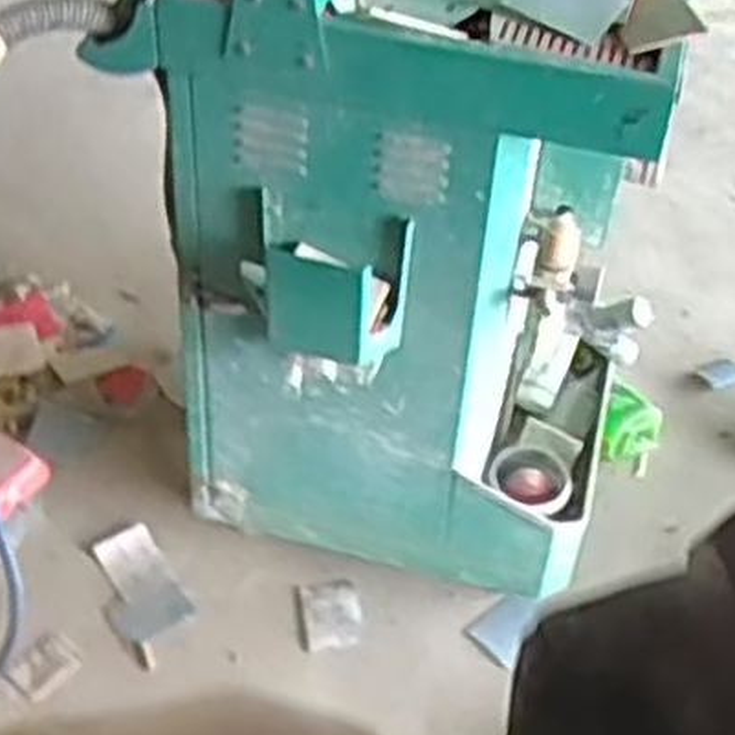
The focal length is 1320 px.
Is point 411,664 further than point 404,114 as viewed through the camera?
Yes

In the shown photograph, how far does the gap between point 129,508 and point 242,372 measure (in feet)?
1.374

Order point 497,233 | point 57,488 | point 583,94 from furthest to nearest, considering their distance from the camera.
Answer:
point 57,488
point 497,233
point 583,94

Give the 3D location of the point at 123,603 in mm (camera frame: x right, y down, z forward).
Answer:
(-300, 290, 1655)

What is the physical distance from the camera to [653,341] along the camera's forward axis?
200.0 centimetres

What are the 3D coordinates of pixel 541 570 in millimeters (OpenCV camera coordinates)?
(207, 240, 1584)

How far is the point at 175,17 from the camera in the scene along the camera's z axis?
117.4 cm

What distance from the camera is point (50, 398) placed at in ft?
6.202

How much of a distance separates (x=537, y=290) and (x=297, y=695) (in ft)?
1.961

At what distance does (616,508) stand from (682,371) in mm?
362

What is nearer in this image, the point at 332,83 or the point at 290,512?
the point at 332,83

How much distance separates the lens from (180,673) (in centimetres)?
159.2

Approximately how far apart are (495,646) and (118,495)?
54.9 cm

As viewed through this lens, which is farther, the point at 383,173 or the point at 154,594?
the point at 154,594

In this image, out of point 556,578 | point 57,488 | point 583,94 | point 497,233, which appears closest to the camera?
point 583,94

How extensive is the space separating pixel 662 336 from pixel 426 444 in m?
0.686

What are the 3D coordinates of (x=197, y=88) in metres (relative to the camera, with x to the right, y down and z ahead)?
(-0.160, -0.262, 1.226)

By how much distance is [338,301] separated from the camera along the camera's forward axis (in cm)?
127.8

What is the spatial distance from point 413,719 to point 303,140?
0.750 metres

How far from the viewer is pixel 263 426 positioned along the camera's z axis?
1.541 m

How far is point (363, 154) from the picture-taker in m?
1.218

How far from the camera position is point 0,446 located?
1.743 m

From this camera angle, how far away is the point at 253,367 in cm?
147.0
